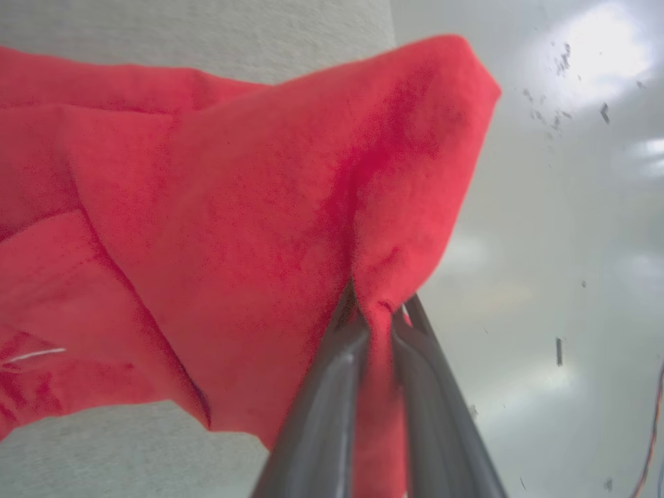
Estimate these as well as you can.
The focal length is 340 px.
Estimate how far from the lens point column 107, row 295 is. Around 13.5 cm.
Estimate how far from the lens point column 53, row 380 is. Around 14.9 cm.
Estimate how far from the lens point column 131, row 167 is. Around 13.0 cm.
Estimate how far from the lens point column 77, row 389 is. Around 15.2 cm.
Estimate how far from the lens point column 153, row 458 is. Around 17.9 cm.
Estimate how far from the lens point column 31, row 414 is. Around 15.1 cm.
